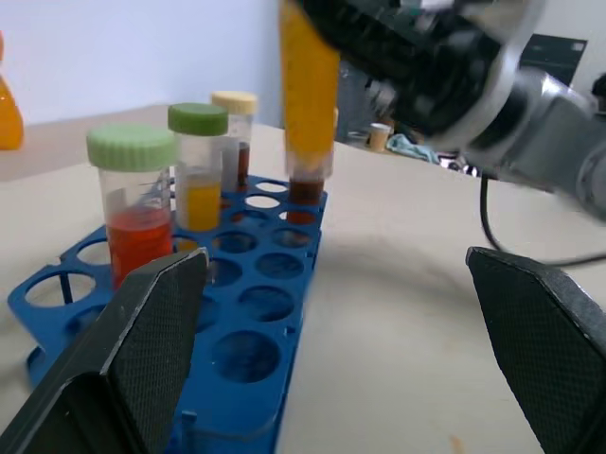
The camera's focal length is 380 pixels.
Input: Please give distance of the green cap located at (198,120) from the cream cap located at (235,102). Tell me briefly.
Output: ~2.8 inches
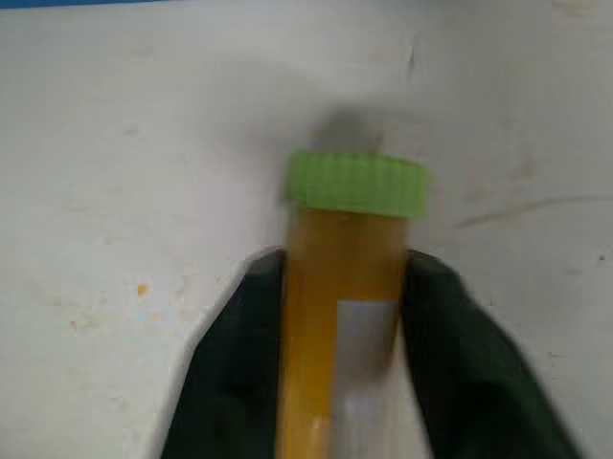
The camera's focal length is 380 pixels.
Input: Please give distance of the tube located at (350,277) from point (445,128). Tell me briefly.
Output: ~2.0 inches
